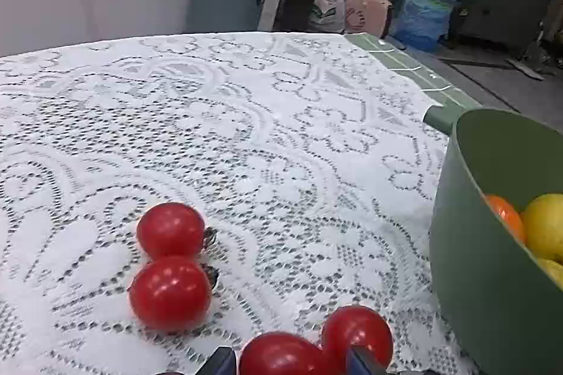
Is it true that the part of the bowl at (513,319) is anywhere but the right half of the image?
no
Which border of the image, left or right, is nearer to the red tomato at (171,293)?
left
